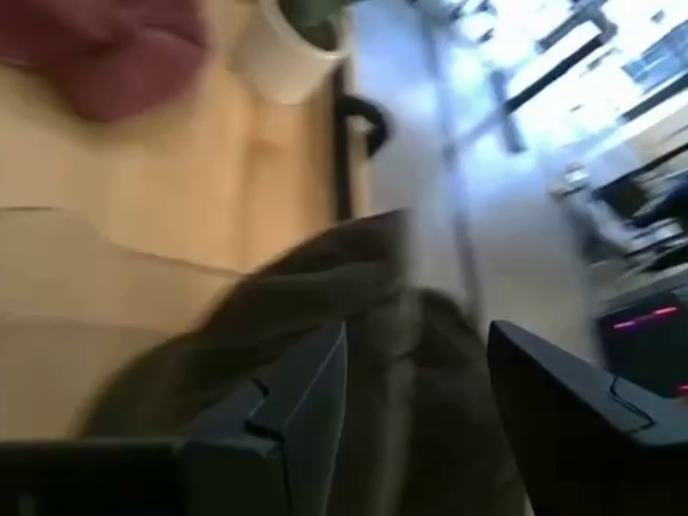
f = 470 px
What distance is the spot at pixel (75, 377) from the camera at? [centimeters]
Approximately 28.2 cm
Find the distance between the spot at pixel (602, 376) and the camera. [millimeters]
Approximately 72 mm
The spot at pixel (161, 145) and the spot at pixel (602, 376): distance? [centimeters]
Approximately 38.0 cm
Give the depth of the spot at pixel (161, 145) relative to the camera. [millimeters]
Approximately 384 mm
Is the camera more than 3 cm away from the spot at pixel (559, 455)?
Yes
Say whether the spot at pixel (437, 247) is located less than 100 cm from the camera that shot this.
No
